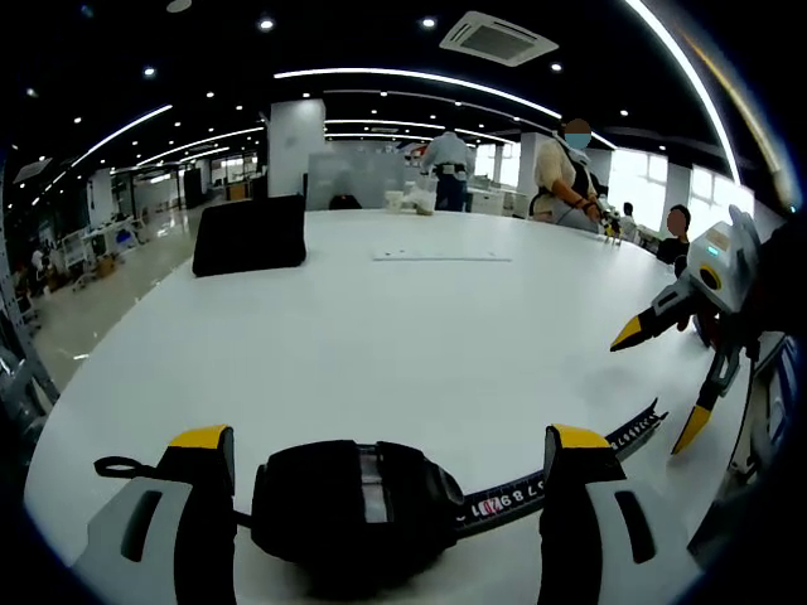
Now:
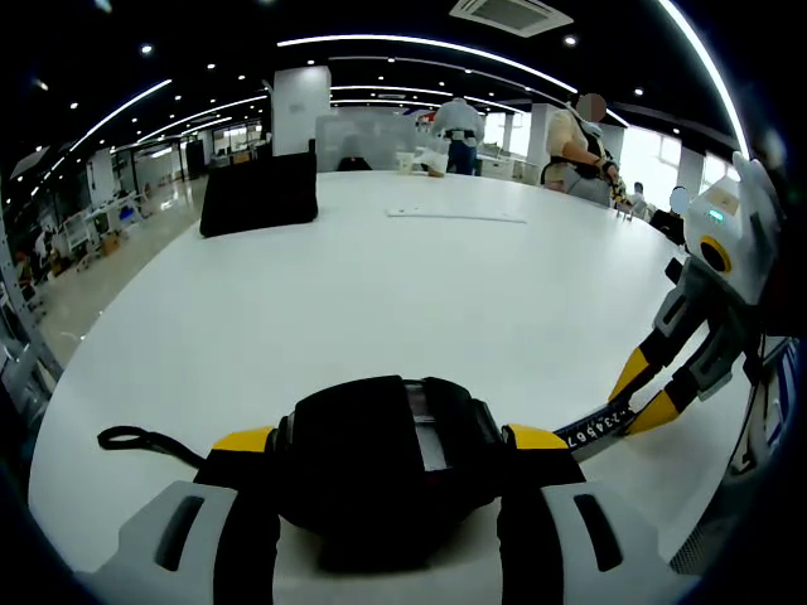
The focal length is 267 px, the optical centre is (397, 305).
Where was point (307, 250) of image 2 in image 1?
[294, 296]
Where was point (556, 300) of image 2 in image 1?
[540, 343]
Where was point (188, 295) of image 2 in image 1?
[179, 337]
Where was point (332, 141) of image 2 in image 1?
[325, 176]
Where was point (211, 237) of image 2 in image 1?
[202, 277]
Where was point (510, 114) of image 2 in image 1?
[499, 144]
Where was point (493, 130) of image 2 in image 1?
[484, 162]
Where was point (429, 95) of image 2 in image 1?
[421, 128]
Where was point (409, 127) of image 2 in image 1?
[400, 163]
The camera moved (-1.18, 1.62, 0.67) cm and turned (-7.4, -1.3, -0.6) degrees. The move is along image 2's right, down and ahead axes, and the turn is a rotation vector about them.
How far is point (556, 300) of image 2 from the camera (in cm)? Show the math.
In image 1: (540, 343)
Lens distortion: too large to triangulate
Estimated depth ≈ 28.1 cm
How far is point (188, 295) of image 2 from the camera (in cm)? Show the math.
In image 1: (179, 337)
Lens distortion: too large to triangulate
Estimated depth ≈ 25.2 cm
